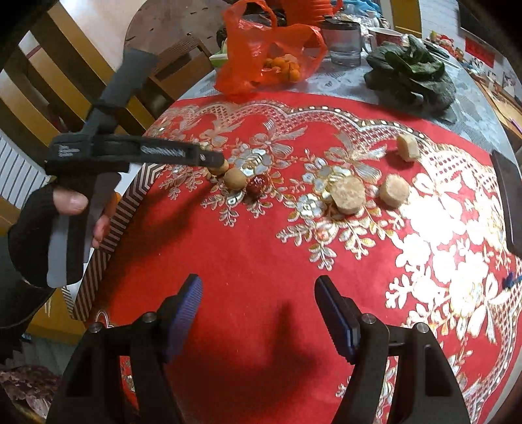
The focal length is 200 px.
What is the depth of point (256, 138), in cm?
25.5
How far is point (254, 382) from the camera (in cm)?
13.4
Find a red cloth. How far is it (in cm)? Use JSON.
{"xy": [260, 358], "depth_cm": 14.3}
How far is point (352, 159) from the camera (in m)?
0.19
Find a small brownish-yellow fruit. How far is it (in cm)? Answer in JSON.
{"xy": [234, 178], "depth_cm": 20.9}
